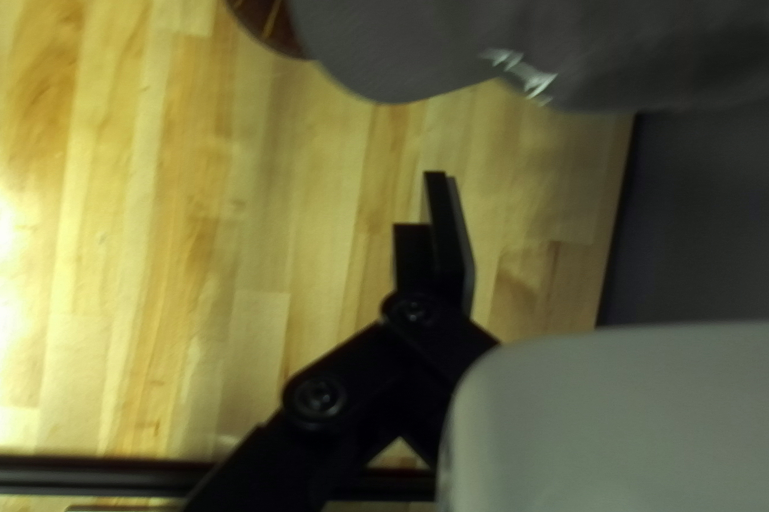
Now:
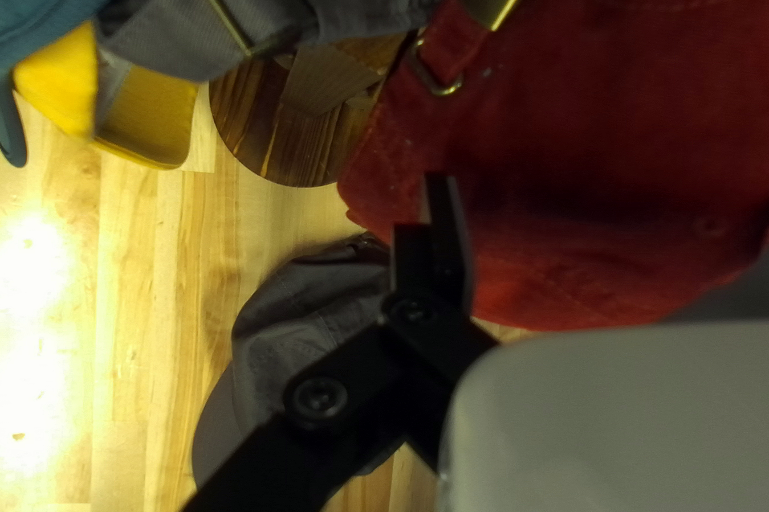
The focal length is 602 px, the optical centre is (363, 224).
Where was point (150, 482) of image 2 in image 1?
[110, 388]
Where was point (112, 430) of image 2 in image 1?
[71, 324]
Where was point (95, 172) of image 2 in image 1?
[76, 23]
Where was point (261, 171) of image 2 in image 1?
[266, 30]
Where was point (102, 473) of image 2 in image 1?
[56, 374]
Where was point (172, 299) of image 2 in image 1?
[152, 178]
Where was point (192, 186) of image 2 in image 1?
[184, 50]
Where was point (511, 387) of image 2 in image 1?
on the gripper
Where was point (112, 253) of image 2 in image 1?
[88, 118]
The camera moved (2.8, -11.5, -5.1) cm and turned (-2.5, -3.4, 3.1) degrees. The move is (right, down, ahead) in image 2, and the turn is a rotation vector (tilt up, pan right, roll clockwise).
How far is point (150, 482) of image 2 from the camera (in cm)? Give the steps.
Match in image 1: (110, 388)
Lens distortion: small
Corrected for the turn = (110, 388) rotated by (2.5, 3.4, -3.1) degrees = (162, 369)
Disparity in y = 369 - 482 = -113 px
Pixels from centre = 369 - 224 = 145 px
Depth = (focal length * move down - pixels from centre * move ahead) / disparity = (602 * (-11.5) - 145 * (-5.1)) / (-113) = (-6923 - (-739.5)) / (-113) = -6183.5 / (-113) = 54.7 cm
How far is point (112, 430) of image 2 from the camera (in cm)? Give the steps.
Match in image 1: (71, 324)
Lens distortion: small
Corrected for the turn = (71, 324) rotated by (2.5, 3.4, -3.1) degrees = (121, 309)
Disparity in y = 309 - 430 = -121 px
Pixels from centre = 309 - 224 = 85 px
Depth = (focal length * move down - pixels from centre * move ahead) / disparity = (602 * (-11.5) - 85 * (-5.1)) / (-121) = (-6923 - (-433.5)) / (-121) = -6489.5 / (-121) = 53.6 cm
